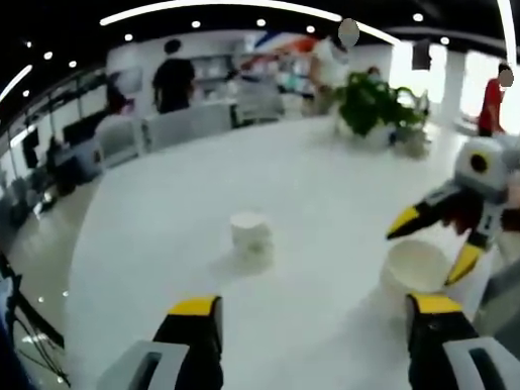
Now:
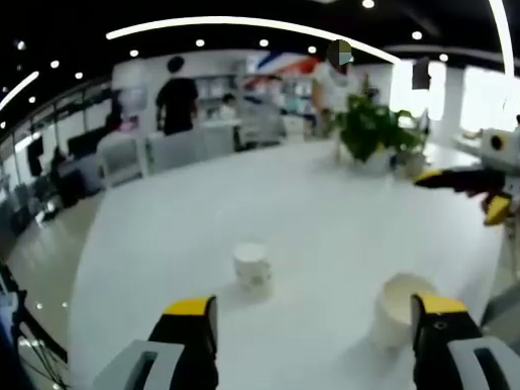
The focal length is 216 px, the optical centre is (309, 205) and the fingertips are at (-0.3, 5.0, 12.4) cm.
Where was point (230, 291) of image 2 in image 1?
[229, 261]
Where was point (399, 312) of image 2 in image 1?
[405, 279]
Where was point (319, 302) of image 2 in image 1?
[321, 272]
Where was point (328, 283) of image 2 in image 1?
[330, 253]
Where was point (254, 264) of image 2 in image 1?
[254, 231]
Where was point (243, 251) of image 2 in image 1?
[242, 219]
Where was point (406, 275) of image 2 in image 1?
[411, 241]
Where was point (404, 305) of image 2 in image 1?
[408, 272]
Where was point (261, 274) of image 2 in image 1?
[260, 242]
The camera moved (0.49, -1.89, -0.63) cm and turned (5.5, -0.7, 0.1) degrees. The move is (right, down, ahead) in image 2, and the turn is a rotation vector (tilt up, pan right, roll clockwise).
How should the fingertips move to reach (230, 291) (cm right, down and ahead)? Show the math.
Same point in image 1: (229, 261)
Lens distortion: too large to triangulate
Depth ~ 32.1 cm
Right of the camera ~ -13.1 cm
Down from the camera ~ 14.2 cm
From the fingertips = (right, down, depth) - fingertips = (-13.1, 14.2, 32.1) - (-0.3, 5.0, 12.4) = (-12.8, 9.2, 19.7) cm
Between the fingers? no
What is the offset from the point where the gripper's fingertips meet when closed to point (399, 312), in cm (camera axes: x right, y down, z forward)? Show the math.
Same point in image 1: (405, 279)
Lens distortion: too large to triangulate
Depth ~ 18.4 cm
Right of the camera ~ 9.1 cm
Down from the camera ~ 10.7 cm
From the fingertips = (right, down, depth) - fingertips = (9.1, 10.7, 18.4) - (-0.3, 5.0, 12.4) = (9.4, 5.7, 6.0) cm
Between the fingers? no
